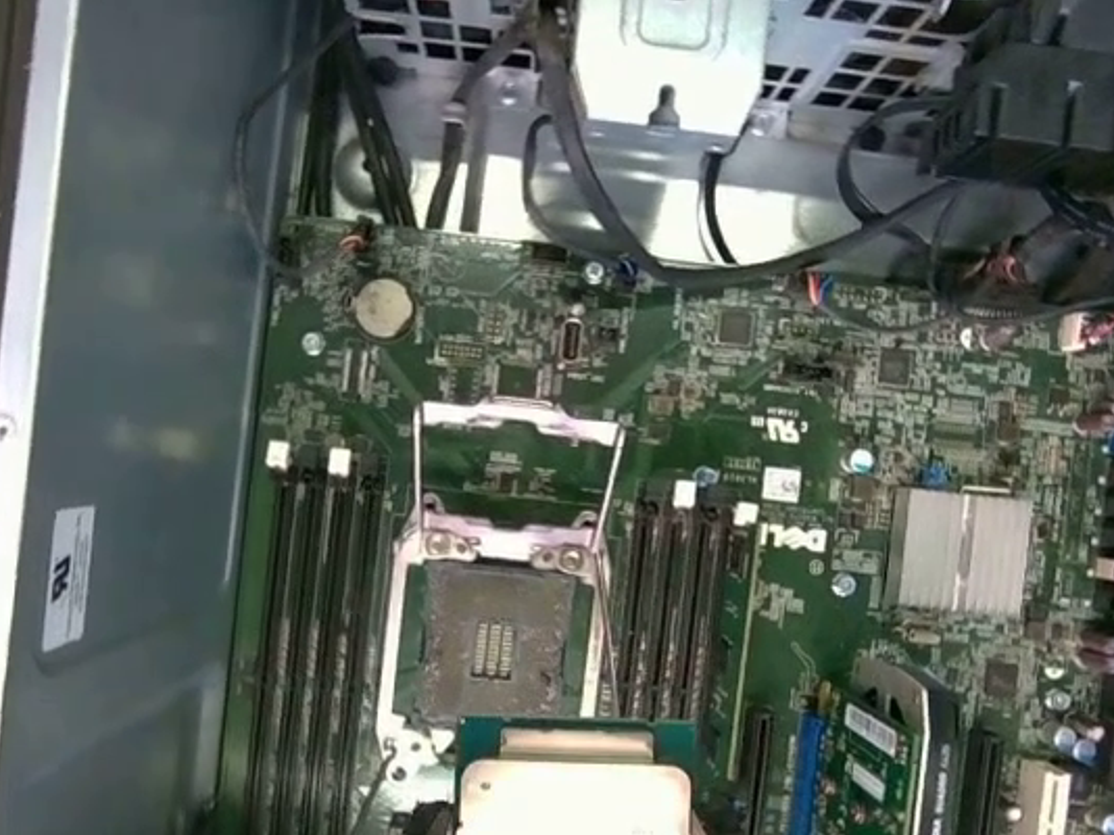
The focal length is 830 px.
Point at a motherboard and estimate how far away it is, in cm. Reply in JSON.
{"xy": [558, 489], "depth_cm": 29.2}
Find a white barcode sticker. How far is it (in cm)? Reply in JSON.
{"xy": [864, 725], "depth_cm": 25.3}
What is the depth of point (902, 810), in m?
0.226
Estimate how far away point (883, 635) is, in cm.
29.5
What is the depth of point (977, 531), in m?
0.284
